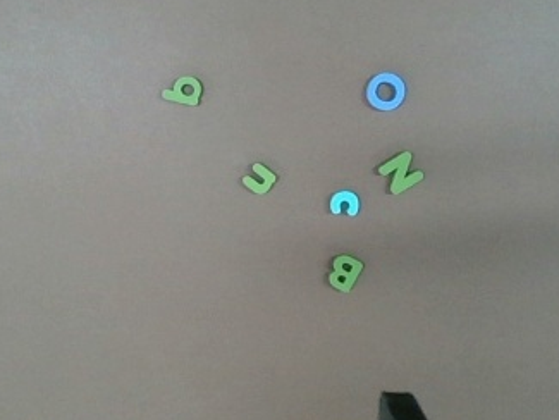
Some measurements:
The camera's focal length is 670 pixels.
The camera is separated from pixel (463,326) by 638 mm.
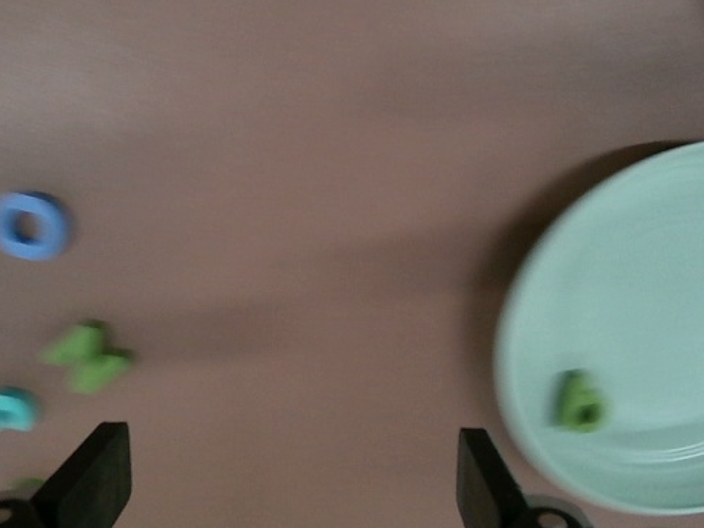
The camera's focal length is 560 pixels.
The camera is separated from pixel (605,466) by 307 mm.
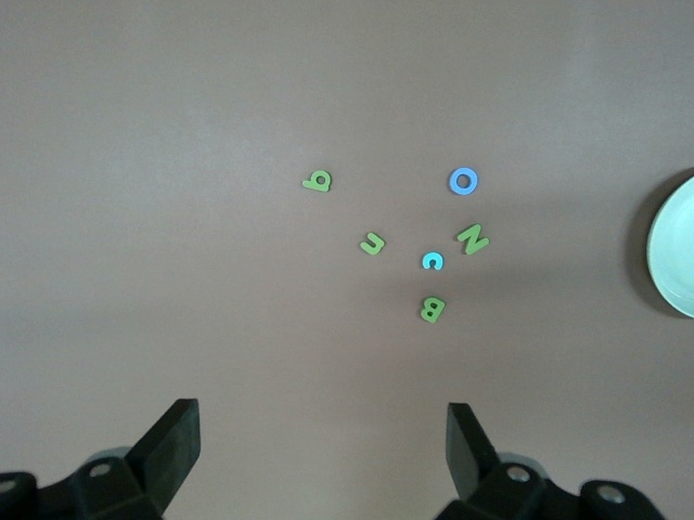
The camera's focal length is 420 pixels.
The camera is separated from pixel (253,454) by 594 mm.
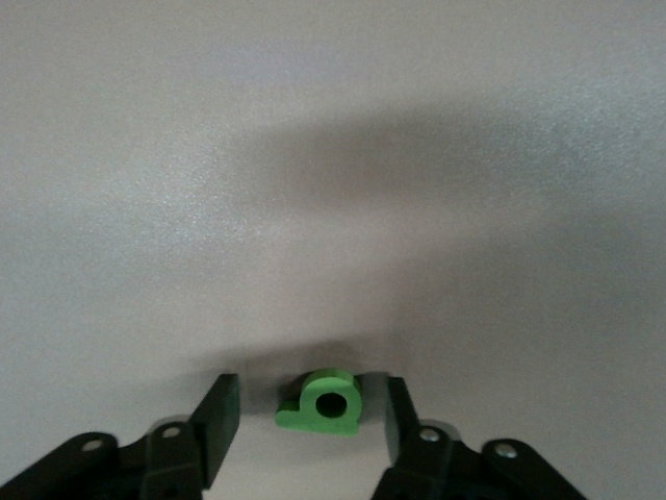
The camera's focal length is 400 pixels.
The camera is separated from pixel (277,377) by 158 mm.
